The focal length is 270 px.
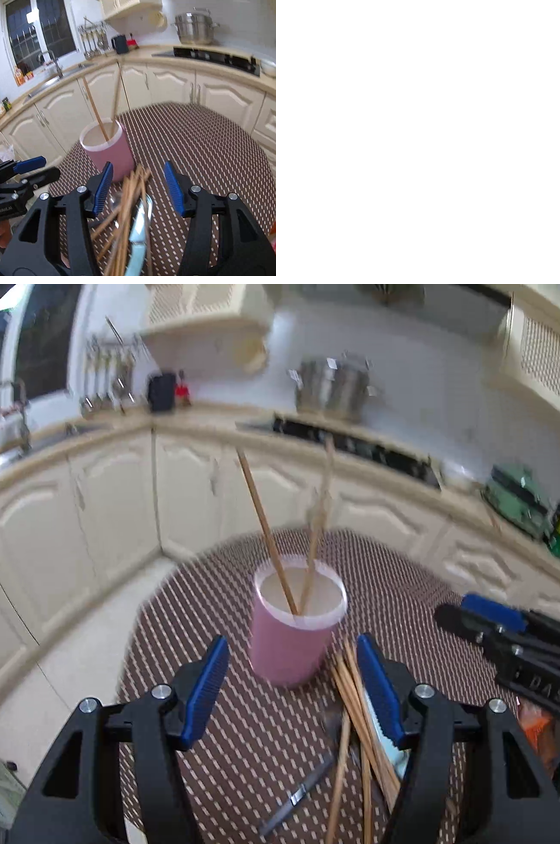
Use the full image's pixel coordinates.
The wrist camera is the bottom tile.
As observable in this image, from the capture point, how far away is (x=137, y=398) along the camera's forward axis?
126.5cm

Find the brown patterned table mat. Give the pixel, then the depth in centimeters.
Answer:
[397,577], 44.2 centimeters

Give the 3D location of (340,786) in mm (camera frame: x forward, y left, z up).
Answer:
(170, -52, -199)

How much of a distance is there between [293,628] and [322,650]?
4.5 centimetres

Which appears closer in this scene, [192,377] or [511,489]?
[511,489]

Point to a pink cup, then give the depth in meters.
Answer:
[289, 641], 0.210 meters

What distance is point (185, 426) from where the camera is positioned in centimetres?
91.5

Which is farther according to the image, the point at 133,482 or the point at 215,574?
the point at 133,482

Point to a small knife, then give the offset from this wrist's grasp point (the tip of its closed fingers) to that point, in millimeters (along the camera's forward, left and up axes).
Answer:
(298,797), offset (34, -8, -162)

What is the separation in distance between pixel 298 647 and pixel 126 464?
1.13 metres

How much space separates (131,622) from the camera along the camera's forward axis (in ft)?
3.64

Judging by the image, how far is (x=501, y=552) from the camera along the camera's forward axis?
64.6 centimetres

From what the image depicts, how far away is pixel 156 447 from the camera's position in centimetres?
103.7

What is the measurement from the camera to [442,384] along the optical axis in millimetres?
808

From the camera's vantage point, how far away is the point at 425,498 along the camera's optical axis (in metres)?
0.69

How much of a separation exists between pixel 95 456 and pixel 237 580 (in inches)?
35.67

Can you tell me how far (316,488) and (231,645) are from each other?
2.153ft

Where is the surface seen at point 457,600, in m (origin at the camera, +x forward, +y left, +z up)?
(0.420, -0.337, -0.069)

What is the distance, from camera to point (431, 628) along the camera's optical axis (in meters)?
0.36

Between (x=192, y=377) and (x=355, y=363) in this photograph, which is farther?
(x=192, y=377)
